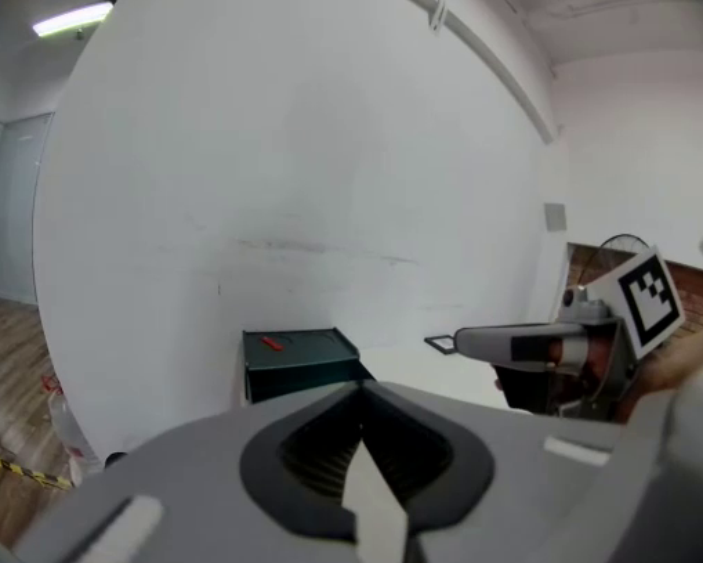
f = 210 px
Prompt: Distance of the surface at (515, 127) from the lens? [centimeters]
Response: 78.8

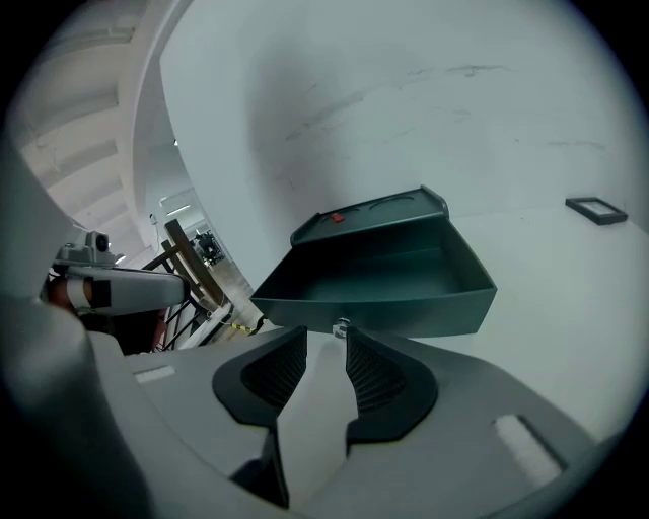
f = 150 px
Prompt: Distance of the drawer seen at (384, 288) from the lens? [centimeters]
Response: 18.3

